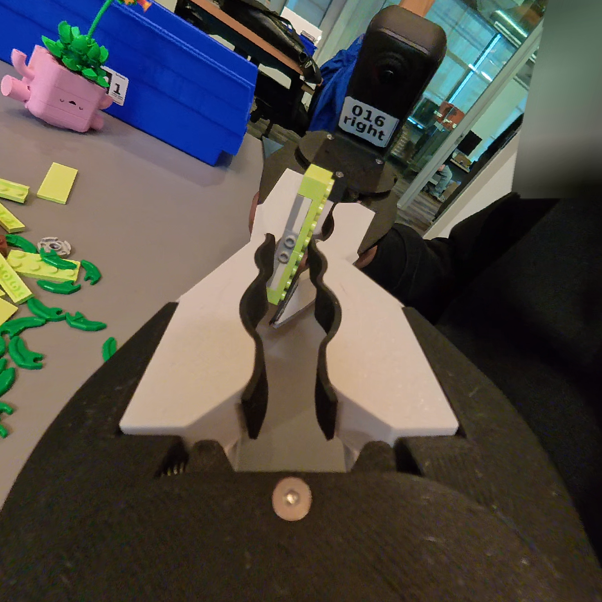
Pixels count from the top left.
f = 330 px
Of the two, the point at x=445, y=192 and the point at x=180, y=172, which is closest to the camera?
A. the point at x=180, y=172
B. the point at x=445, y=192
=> A.
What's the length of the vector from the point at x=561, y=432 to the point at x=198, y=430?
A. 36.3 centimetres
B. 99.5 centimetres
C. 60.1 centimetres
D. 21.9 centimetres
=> D.
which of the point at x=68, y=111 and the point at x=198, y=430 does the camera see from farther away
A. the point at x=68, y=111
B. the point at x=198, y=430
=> A.
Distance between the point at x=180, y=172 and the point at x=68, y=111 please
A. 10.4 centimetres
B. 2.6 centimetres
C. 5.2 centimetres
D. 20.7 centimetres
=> A.
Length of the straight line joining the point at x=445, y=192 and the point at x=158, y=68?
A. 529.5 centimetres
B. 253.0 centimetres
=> A.
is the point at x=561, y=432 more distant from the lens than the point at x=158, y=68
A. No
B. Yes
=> A.
